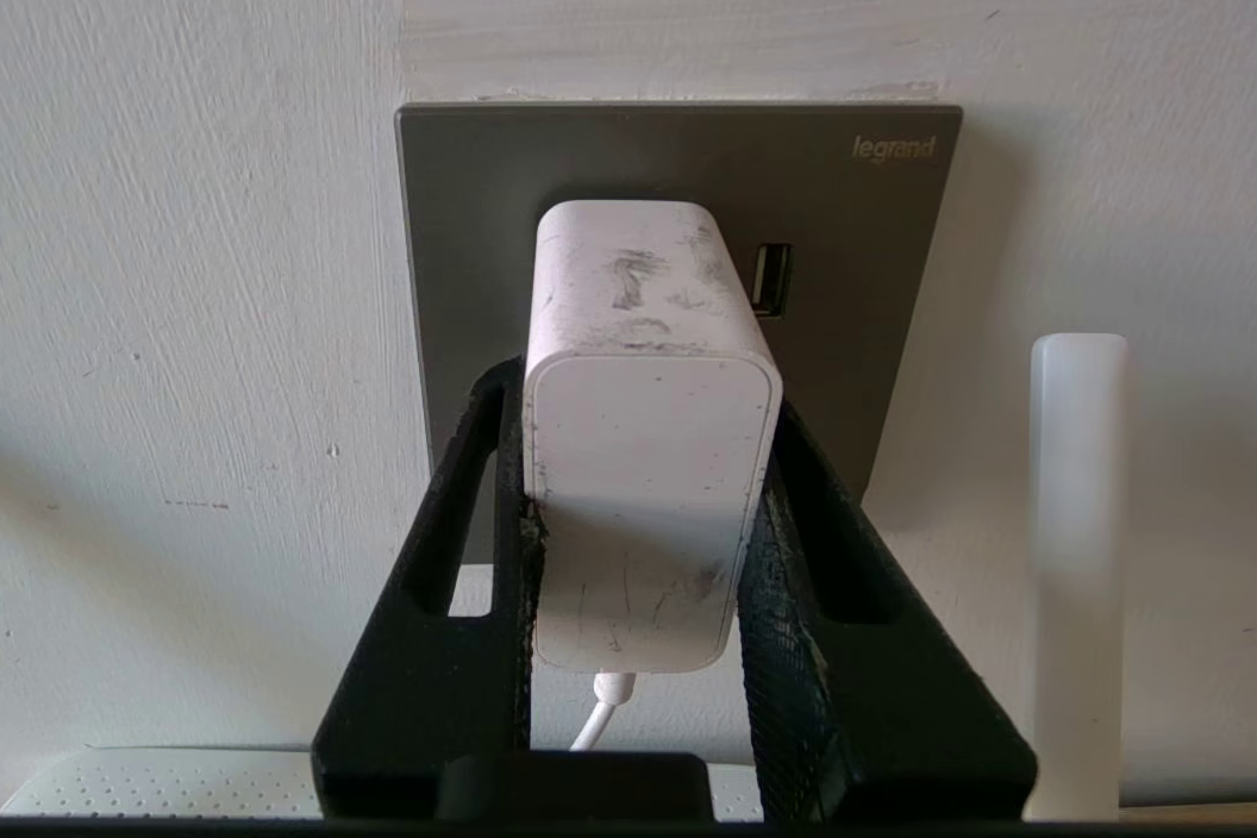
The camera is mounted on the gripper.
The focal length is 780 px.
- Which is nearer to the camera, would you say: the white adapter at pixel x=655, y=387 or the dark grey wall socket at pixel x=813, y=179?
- the white adapter
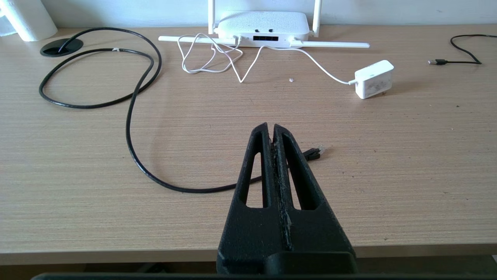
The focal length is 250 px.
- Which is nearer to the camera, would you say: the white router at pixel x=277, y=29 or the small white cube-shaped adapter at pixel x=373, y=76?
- the small white cube-shaped adapter
